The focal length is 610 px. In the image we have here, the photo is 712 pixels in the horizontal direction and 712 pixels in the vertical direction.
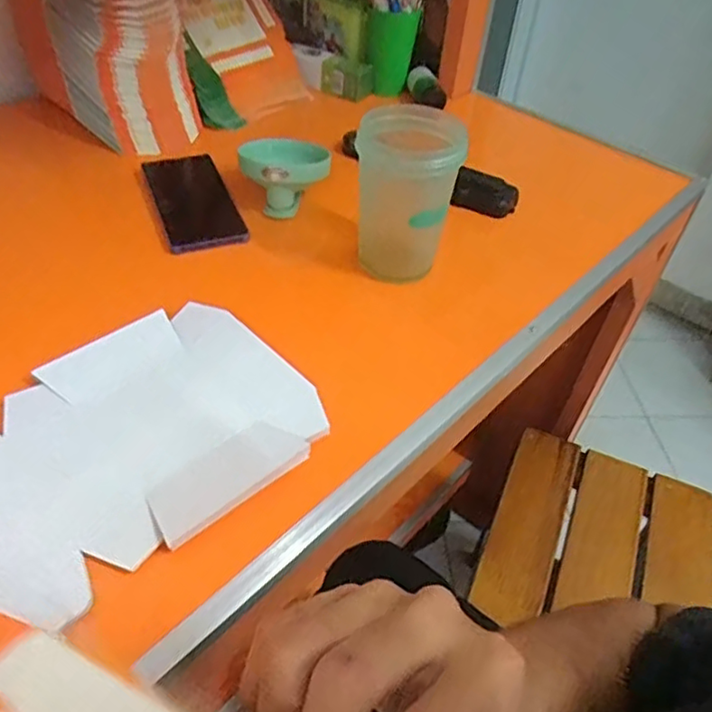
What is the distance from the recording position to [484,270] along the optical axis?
0.89 metres

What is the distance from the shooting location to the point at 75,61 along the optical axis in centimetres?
67.5

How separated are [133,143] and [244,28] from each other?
252 mm

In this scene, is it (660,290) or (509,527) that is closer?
(509,527)

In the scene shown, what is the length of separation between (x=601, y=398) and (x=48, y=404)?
1.43 m

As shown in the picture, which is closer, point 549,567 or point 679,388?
point 549,567

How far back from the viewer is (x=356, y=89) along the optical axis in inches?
33.78

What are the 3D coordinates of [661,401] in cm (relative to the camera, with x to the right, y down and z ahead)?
(80.7, 12.0, 161.5)

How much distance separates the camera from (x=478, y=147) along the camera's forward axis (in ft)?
3.31

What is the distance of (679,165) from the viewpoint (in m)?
1.30

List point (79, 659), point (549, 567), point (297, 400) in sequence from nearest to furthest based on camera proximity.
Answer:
1. point (79, 659)
2. point (297, 400)
3. point (549, 567)

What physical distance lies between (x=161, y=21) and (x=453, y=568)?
41.56 inches

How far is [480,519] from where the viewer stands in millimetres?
1365

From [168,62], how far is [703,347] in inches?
63.82

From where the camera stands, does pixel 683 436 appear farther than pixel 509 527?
Yes

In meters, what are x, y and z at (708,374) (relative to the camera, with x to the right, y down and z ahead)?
(0.996, 0.052, 1.728)

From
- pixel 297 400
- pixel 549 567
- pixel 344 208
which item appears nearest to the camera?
pixel 297 400

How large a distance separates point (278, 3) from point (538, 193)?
499 millimetres

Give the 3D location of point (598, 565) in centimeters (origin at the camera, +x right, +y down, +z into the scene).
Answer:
(36.6, 31.5, 92.2)

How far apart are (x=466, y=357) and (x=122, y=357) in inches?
25.87

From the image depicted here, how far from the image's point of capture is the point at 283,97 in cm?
85.1

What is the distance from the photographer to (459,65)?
2.941 ft

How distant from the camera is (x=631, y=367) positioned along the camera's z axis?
1650mm
